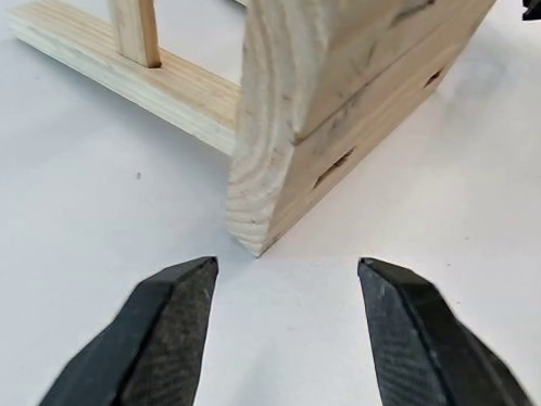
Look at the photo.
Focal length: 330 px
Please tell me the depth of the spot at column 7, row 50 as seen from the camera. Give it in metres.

0.243 m.

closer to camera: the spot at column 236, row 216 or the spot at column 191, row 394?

The spot at column 191, row 394.

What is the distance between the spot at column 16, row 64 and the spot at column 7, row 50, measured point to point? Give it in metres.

0.020 m.

